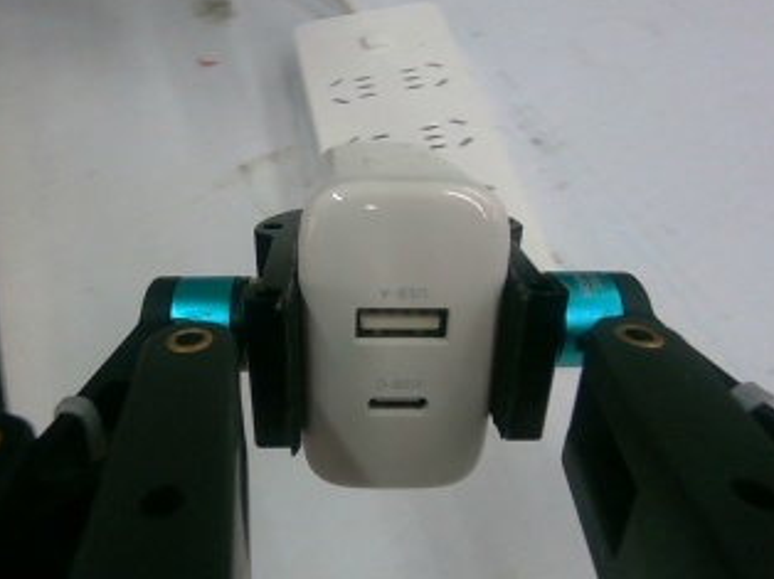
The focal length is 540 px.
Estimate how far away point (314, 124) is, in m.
0.27
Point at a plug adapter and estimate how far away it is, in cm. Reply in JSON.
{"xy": [403, 242], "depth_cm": 8.7}
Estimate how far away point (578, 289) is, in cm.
9.1
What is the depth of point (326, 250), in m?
0.09
